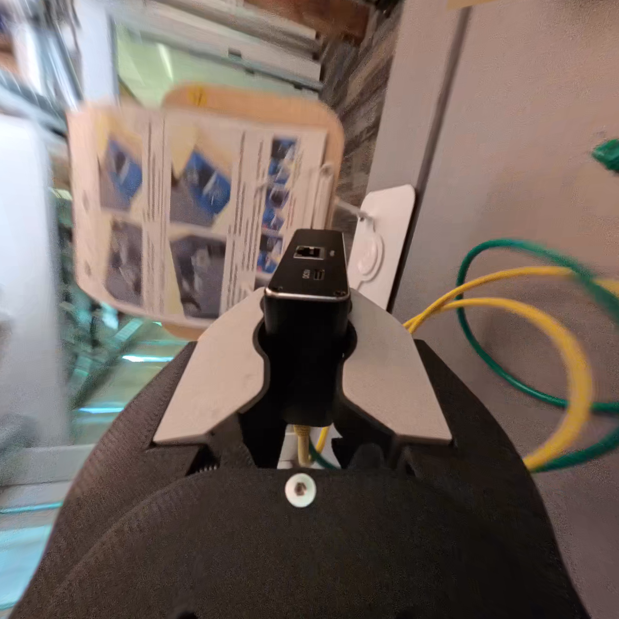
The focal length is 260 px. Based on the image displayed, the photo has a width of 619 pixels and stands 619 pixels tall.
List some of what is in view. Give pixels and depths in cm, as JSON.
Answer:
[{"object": "open port", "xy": [309, 251], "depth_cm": 11.5}, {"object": "green plug", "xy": [608, 157], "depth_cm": 16.8}, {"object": "black switch box", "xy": [308, 301], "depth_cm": 8.4}, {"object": "yellow plug", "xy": [301, 445], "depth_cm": 11.6}, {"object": "wooden board", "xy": [201, 217], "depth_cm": 34.9}, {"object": "grey table", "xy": [502, 167], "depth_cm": 24.7}]

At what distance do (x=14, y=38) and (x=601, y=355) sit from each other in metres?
3.99

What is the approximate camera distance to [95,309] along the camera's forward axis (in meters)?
3.69

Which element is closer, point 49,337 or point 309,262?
point 309,262

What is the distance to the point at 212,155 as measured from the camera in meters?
0.33

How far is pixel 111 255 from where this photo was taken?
0.39 metres

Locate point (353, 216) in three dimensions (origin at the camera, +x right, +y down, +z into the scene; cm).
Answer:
(37.1, -79.2, 220.4)

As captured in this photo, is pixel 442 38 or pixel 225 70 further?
pixel 225 70

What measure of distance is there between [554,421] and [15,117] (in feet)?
12.53

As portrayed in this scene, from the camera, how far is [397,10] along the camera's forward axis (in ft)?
5.83

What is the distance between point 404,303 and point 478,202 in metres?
0.15

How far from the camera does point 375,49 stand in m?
2.05

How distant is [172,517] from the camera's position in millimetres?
46

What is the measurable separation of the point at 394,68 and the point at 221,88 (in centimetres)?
31.4

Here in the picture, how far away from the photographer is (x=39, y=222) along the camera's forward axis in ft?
6.79

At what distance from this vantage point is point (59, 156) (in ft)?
7.30

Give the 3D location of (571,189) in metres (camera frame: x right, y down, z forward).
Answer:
(0.196, -0.090, 0.194)

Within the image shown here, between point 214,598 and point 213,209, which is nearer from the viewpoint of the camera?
point 214,598
